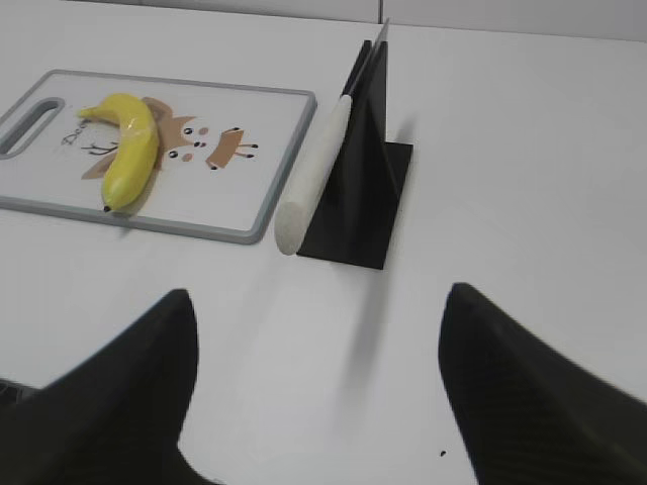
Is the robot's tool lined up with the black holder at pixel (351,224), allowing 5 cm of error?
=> nope
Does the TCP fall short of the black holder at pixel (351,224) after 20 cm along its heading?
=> yep
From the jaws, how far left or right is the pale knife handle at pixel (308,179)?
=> Roughly 0.4 cm to the left for the pale knife handle at pixel (308,179).
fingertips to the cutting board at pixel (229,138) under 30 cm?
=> nope
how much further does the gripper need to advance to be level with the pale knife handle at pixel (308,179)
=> 16.5 cm in the pointing direction.
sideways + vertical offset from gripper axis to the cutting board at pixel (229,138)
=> To line the gripper up with the cutting board at pixel (229,138) in its own frame, it should move 8.8 cm to the left and 6.3 cm down.
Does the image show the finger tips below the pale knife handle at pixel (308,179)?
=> Yep.
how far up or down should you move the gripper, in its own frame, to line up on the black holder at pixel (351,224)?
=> For the arm to point straight at the black holder at pixel (351,224), its up/down shift in the tool frame is 9.3 cm down.
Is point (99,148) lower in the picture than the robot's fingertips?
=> Nope.
